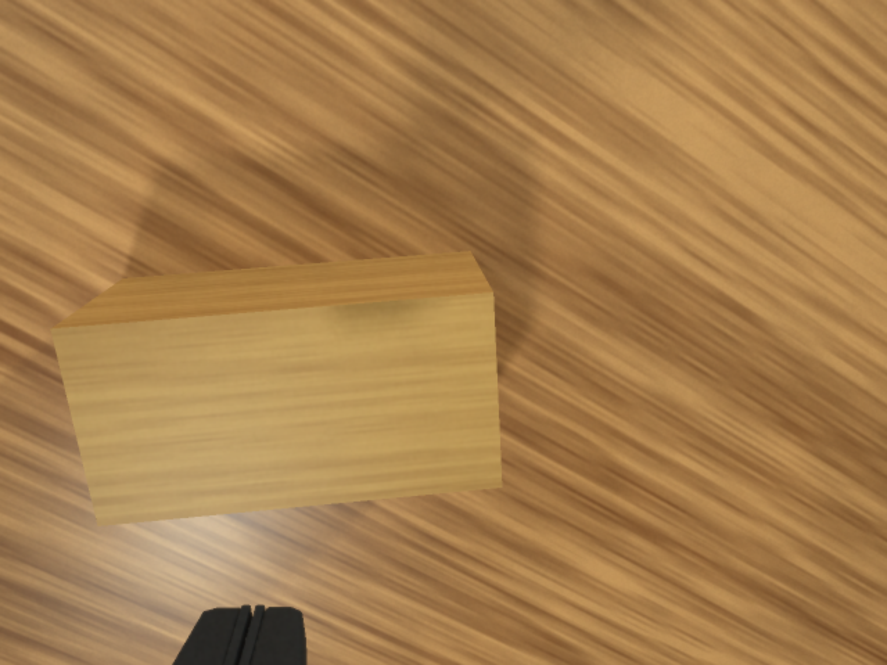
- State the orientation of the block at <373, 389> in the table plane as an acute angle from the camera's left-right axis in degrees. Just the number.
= 4
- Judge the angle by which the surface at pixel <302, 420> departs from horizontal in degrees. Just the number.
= 0
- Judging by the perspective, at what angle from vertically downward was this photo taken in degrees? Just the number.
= 18
